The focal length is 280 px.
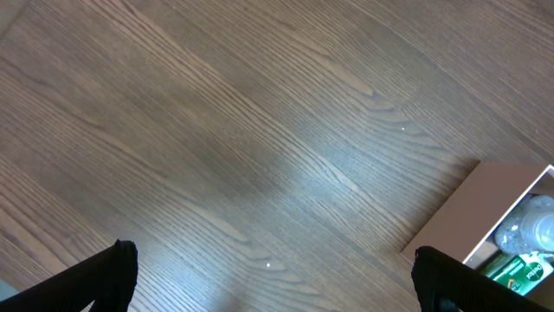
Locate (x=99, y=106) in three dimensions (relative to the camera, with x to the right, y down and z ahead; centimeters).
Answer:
(-25.9, -7.3, 40.3)

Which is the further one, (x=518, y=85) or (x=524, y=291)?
(x=518, y=85)

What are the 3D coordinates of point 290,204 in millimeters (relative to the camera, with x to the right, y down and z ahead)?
(18, 69, 412)

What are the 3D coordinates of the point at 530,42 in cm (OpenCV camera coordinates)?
(37.7, -17.1, 41.7)

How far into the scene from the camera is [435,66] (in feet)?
1.358

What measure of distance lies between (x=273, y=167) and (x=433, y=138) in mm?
242

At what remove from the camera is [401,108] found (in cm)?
41.4

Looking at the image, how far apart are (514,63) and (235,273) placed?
52.0 cm

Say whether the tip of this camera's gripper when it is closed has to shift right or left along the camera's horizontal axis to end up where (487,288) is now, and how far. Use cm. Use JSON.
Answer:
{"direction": "right", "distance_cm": 5.0}

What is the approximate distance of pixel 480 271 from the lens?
0.418 metres

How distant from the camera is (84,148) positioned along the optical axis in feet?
1.322

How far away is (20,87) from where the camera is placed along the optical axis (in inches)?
15.72

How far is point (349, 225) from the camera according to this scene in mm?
415

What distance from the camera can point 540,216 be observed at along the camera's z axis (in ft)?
0.973

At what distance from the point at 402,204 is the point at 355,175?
84 mm

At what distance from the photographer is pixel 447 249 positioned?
0.348 metres

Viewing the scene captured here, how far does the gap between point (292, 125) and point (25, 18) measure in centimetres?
41.0

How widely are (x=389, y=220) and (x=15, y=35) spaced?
603 millimetres

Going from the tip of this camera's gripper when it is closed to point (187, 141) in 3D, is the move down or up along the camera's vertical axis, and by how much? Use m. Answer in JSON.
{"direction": "up", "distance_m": 0.055}

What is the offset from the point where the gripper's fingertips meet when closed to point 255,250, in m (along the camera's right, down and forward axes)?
(-0.032, 0.104, 0.317)

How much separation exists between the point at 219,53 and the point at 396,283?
0.430 metres

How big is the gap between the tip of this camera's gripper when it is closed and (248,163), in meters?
0.318

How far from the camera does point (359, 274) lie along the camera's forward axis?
417 mm
